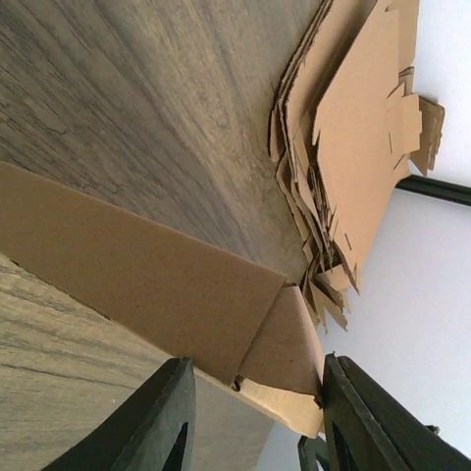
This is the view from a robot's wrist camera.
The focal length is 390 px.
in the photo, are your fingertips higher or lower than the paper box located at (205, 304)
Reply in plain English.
The fingertips are lower in the photo.

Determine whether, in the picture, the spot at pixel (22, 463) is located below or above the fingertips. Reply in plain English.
In the picture, the spot at pixel (22, 463) is below the fingertips.

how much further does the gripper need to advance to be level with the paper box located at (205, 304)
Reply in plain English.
1.3 cm.

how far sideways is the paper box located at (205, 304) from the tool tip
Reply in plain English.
Around 1.4 cm left.

